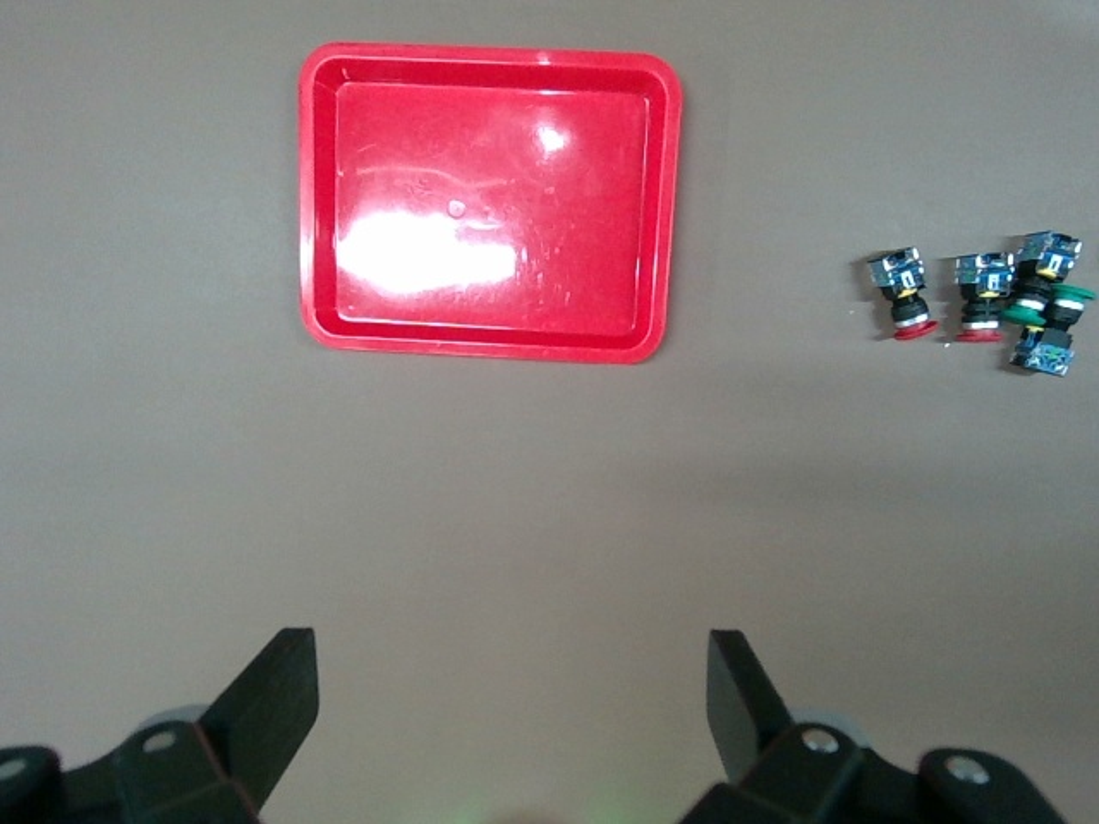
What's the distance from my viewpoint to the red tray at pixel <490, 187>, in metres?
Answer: ~0.610 m
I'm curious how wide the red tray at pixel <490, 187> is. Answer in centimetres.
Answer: ~32.9 cm
